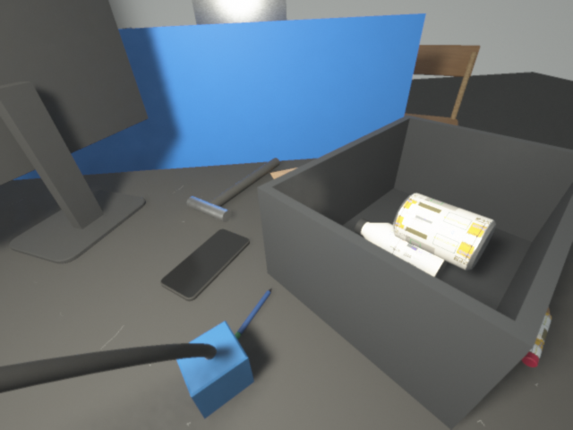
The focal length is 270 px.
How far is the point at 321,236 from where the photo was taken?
305 millimetres

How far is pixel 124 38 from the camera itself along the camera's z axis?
80.0 centimetres

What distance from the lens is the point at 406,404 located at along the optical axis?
30.6cm

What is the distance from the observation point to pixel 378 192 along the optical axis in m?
0.606

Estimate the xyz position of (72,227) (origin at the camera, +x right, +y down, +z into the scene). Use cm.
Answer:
(-44.7, 2.7, 57.3)

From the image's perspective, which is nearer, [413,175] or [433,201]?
[433,201]

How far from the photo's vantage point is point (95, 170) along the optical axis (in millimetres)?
1034

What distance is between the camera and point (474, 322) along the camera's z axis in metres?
0.209

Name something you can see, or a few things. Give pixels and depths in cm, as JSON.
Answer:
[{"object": "monitor", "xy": [79, 107], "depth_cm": 54.8}, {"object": "can", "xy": [443, 230], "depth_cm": 35.8}, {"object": "phone", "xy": [204, 264], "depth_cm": 47.7}, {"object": "pen", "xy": [252, 313], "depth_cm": 39.7}]

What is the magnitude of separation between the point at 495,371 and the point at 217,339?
260mm

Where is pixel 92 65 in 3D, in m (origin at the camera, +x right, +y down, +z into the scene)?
(-0.396, -0.305, 0.559)

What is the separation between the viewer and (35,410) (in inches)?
12.42

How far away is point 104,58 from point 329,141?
0.722 metres

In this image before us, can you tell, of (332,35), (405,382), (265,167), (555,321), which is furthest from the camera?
(332,35)

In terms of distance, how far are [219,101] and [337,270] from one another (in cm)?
81.0

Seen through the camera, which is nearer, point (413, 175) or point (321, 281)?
point (321, 281)

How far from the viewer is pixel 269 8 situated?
2.240m

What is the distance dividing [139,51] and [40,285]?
707mm
